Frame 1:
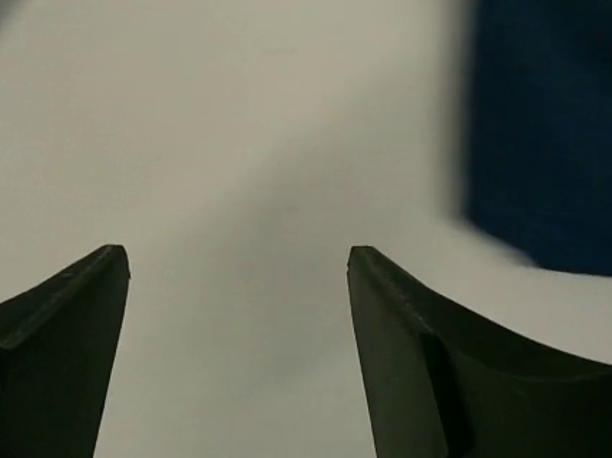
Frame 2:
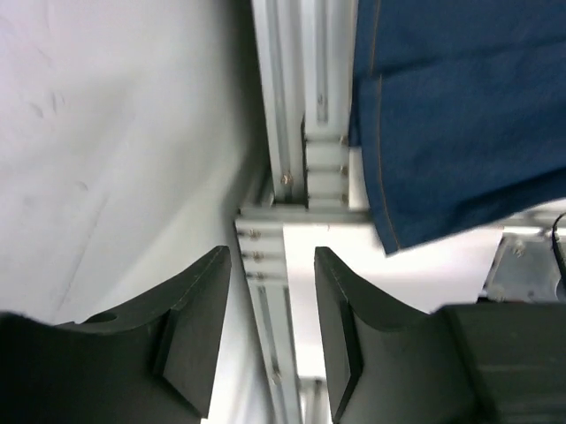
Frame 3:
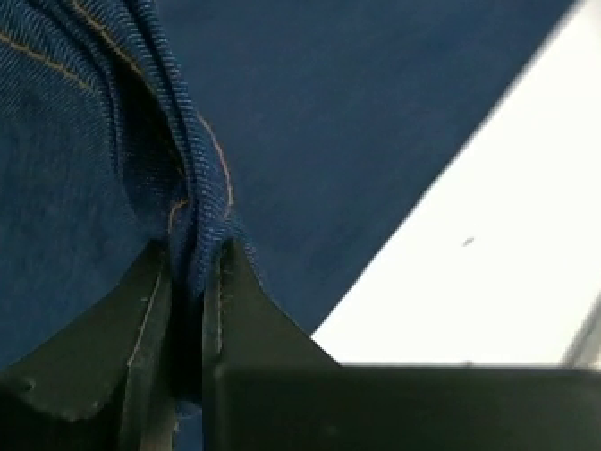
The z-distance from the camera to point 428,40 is 0.471 metres.
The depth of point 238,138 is 0.411 metres.
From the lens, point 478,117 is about 0.493 metres away.
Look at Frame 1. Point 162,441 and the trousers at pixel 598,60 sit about 0.385 metres from each other.
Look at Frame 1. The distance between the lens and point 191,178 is 0.366 metres.
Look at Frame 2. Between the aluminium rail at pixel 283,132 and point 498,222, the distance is 0.205 metres.
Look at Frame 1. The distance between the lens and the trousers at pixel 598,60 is 0.282 metres.
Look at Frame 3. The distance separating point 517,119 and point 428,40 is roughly 0.095 metres.
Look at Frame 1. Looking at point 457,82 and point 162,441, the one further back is point 162,441.
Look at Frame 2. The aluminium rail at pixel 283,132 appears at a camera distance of 0.329 metres.
